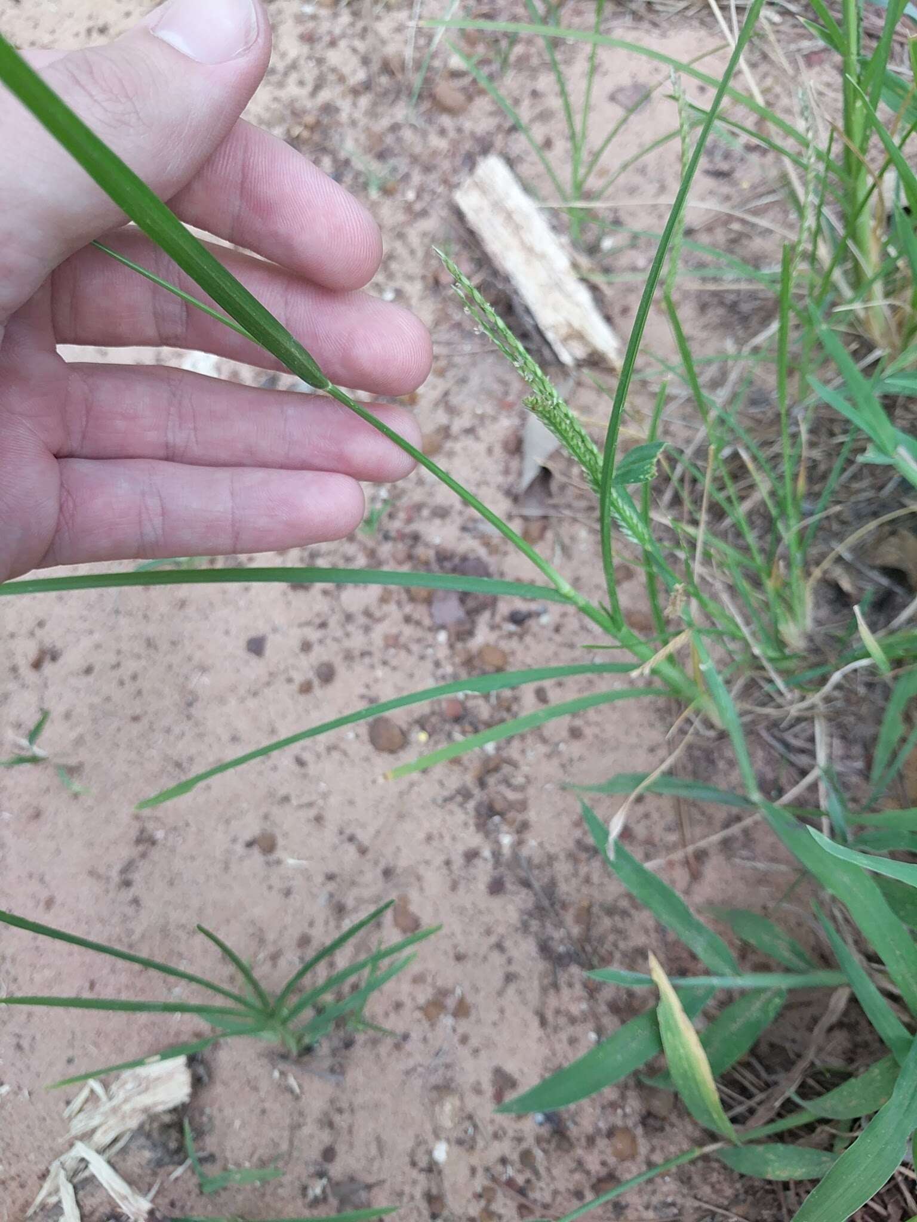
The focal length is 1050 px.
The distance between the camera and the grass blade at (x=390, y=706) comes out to 24.7 cm.
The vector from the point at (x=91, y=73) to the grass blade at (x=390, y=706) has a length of 15.3 cm.
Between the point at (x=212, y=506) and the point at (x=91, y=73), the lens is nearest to the point at (x=91, y=73).
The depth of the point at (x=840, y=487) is 33.1 cm.
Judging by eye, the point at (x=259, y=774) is 35.6 cm from the camera.
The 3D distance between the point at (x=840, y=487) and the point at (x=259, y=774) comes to 21.2 cm.
